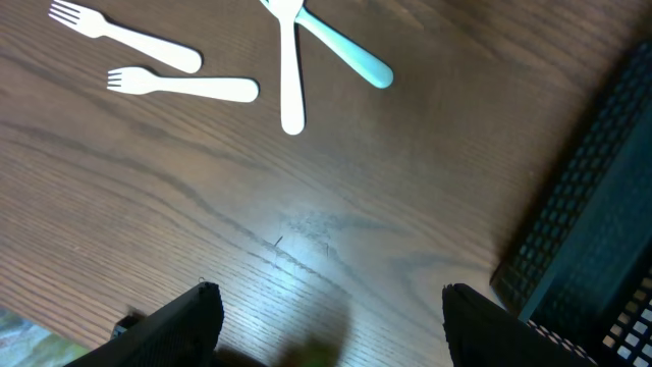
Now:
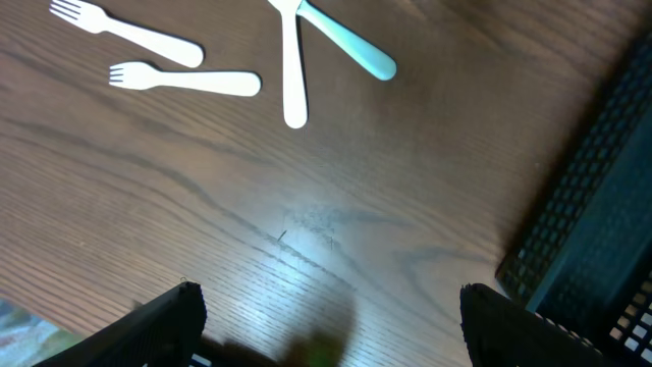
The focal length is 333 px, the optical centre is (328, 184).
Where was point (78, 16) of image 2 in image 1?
[77, 21]
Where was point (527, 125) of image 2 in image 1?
[522, 134]
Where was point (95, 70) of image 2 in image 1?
[93, 75]
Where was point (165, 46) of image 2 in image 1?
[163, 51]
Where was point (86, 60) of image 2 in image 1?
[84, 64]
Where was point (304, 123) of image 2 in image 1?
[301, 130]
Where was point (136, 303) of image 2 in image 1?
[130, 308]
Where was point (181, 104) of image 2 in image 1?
[179, 109]
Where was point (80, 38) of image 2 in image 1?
[79, 42]
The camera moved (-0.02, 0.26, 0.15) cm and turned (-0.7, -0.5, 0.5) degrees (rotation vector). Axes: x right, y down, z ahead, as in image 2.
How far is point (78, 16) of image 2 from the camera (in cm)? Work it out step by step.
Same point in image 1: (77, 21)
Lens distortion: small
Without the rotation = (77, 21) rotated by (0.7, 0.5, -0.5) degrees = (79, 19)
Shift in y = 19 - 16 = 3 px, too small to triangulate
Estimated depth: about 33.5 cm
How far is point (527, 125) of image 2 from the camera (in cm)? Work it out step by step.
Same point in image 1: (522, 134)
Lens distortion: small
Without the rotation = (522, 134) rotated by (0.7, 0.5, -0.5) degrees = (526, 128)
Shift in y = 128 - 125 = 3 px, too small to triangulate
Estimated depth: about 30.4 cm
